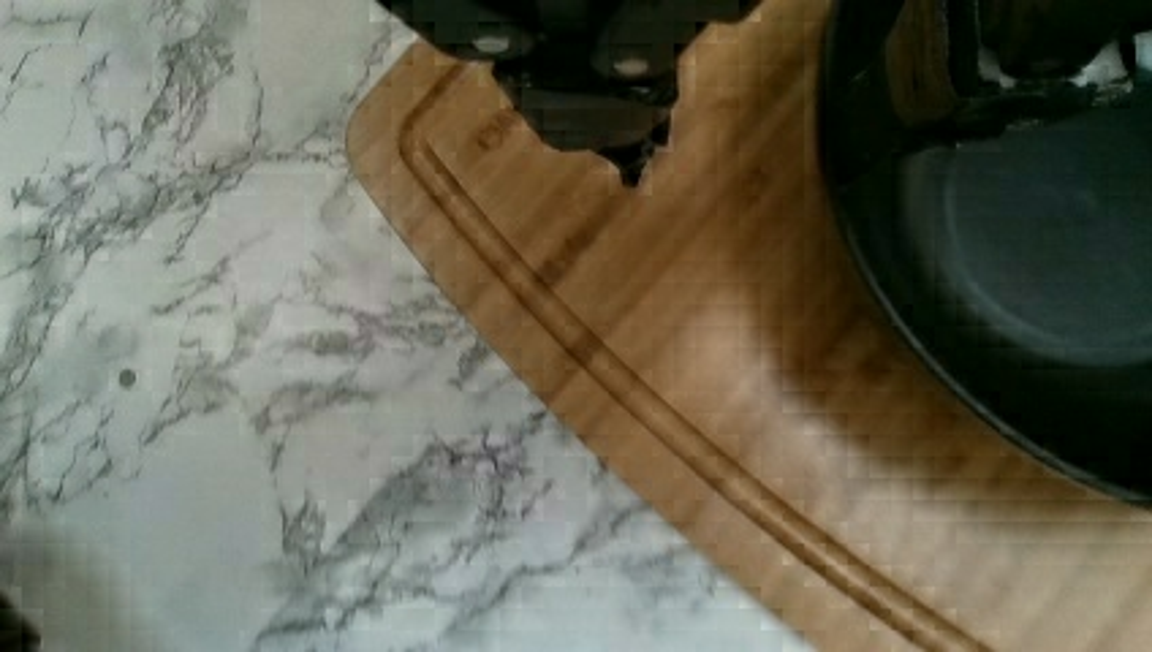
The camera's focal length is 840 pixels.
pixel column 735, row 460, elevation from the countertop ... 1.6 centimetres
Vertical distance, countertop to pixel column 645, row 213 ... 1.7 centimetres
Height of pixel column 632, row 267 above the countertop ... 1.7 centimetres
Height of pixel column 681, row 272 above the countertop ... 1.6 centimetres
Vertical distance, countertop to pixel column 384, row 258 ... 0.0 centimetres
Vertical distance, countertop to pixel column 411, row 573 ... 0.0 centimetres
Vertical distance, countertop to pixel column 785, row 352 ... 1.6 centimetres
